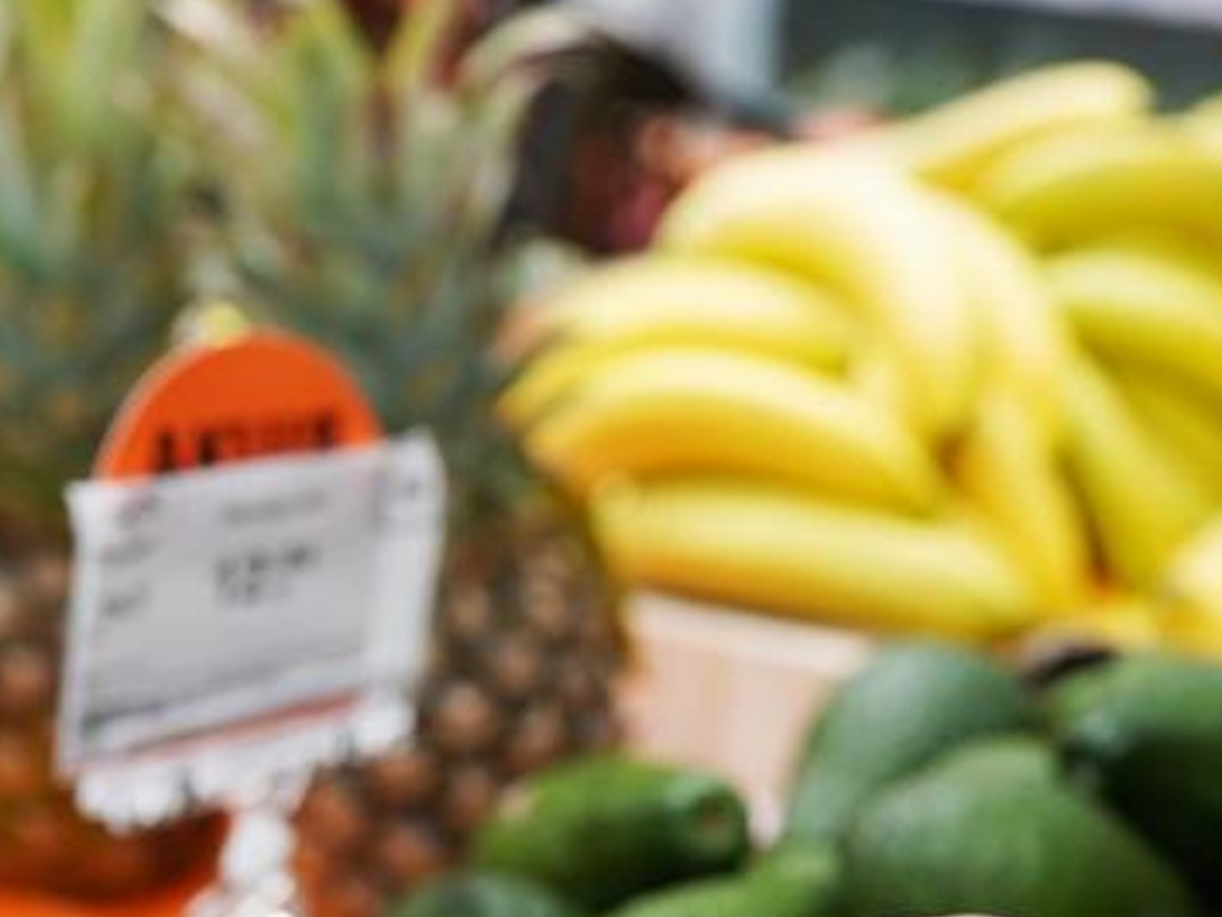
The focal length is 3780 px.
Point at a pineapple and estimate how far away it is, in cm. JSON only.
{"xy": [427, 355], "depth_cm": 112.0}
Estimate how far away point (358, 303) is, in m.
1.108
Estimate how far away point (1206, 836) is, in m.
1.011
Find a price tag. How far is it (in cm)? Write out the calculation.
Pixel: (245, 585)
Endpoints: (149, 822), (327, 362)
Apparent span = sqrt((327 - 149)^2 + (822 - 362)^2) = 493 px
Actual span: about 12.9 cm
Depth = focal length * actual span / apparent span = 3780 * 12.9 / 493 = 98.9 cm
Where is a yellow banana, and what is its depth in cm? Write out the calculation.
Pixel: (811, 558)
Endpoints: (595, 520), (1038, 602)
Apparent span = sqrt((1038 - 595)^2 + (602 - 520)^2) = 451 px
Actual span: about 16.2 cm
Depth = focal length * actual span / apparent span = 3780 * 16.2 / 451 = 135.8 cm
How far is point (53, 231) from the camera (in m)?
1.134
